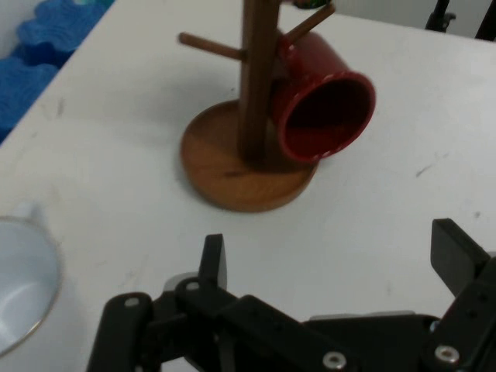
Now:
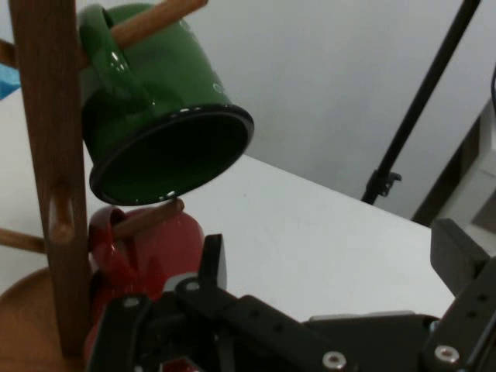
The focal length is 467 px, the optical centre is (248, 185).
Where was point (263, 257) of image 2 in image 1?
hidden
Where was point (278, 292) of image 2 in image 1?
[382, 105]
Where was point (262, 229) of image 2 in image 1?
[355, 64]
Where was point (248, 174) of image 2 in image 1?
[330, 27]
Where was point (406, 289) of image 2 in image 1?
[482, 90]
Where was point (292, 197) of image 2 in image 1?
[372, 38]
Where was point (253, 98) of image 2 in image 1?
out of view
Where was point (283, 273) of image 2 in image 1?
[381, 92]
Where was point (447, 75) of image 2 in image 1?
out of view
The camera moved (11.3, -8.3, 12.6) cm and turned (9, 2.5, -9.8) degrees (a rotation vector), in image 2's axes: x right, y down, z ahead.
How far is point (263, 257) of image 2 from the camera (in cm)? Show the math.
Match in image 1: hidden, so can't triangulate
Depth ≈ 47.6 cm
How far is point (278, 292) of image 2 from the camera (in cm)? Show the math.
Match in image 1: (382, 105)
Lens distortion: small
With the camera's turn undone = (382, 105) rotated by (-9, -2.5, 9.8) degrees = (364, 201)
Shift in y = 201 − 292 = -91 px
Pixels from centre = 201 − 185 = 16 px
Depth = (focal length × move down − pixels from centre × move ahead) ÷ shift = (467 × (-8.3) − 16 × 12.6) ÷ (-91) = (-3876.1 − 201.6) ÷ (-91) = -4077.7 ÷ (-91) = 44.8 cm
